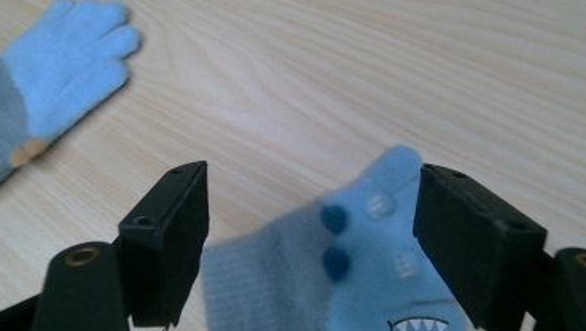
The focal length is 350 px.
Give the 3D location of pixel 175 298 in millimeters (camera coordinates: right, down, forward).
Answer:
(-25, 28, 73)

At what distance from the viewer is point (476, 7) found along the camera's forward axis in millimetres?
200

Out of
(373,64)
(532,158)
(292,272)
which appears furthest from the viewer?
(373,64)

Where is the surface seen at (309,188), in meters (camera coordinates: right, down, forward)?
(0.008, 0.011, 0.173)

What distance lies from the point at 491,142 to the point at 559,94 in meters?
0.045

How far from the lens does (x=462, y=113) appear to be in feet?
0.590

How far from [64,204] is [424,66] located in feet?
0.681

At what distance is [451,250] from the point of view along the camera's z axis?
0.275 feet

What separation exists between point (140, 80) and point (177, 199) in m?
0.152

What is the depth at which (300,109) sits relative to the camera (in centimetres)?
18.7

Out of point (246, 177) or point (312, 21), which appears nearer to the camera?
point (246, 177)

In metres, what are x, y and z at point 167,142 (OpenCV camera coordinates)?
(-0.068, -0.013, 0.186)

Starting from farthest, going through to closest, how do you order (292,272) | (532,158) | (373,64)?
(373,64) → (532,158) → (292,272)

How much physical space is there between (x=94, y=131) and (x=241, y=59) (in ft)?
0.306

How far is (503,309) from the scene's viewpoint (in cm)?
7.0

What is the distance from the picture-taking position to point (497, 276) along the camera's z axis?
0.069 meters

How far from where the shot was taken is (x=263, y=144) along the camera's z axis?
7.16 inches

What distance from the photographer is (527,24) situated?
7.63 inches

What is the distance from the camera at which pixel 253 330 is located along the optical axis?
141mm

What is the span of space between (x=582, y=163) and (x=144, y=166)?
0.709 feet

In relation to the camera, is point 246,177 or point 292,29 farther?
point 292,29

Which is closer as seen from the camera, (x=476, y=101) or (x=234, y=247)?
(x=234, y=247)

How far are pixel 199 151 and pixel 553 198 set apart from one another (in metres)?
0.172
